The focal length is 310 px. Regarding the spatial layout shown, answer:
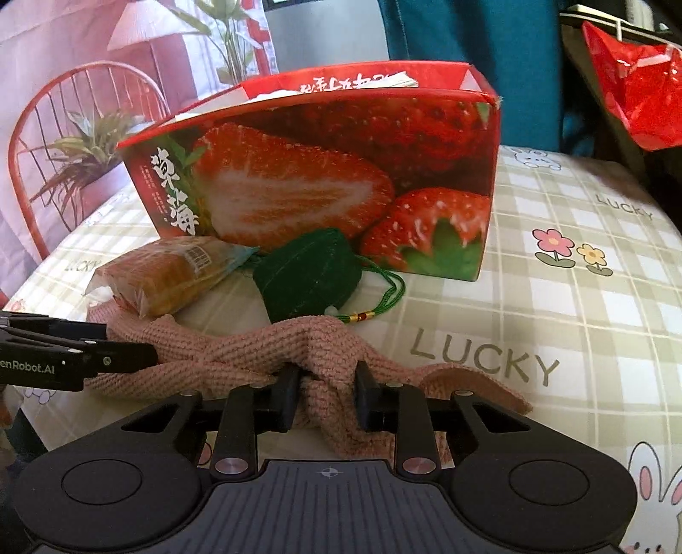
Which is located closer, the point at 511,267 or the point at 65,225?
the point at 511,267

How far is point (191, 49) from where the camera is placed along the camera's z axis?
577 mm

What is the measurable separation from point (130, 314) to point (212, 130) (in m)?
0.145

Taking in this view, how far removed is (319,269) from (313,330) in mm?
52

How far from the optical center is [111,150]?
1.648 feet

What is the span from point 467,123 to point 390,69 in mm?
237

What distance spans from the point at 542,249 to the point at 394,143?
0.534 feet

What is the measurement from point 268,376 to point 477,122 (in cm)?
16.1

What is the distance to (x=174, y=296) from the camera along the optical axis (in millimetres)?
211

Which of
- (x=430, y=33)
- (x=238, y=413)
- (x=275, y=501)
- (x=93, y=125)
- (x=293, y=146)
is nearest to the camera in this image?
(x=275, y=501)

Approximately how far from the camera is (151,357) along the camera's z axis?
0.559 ft

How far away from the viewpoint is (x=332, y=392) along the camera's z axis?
0.403ft

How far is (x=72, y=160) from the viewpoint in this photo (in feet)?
1.403

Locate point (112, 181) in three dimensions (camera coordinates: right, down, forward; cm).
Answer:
(-45.1, -24.6, 53.0)

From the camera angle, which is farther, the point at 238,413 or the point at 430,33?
the point at 430,33

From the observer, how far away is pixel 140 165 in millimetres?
233

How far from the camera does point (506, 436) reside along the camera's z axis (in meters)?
0.061

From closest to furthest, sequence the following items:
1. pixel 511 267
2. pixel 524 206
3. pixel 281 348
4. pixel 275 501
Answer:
pixel 275 501, pixel 281 348, pixel 511 267, pixel 524 206

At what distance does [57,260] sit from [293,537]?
0.563 metres

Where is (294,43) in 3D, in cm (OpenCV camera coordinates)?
(-19.8, -158.5, 151.5)

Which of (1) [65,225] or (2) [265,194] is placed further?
(1) [65,225]

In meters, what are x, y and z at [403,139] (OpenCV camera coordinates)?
(0.041, -0.085, 0.153)

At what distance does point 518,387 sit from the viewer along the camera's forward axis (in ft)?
0.488
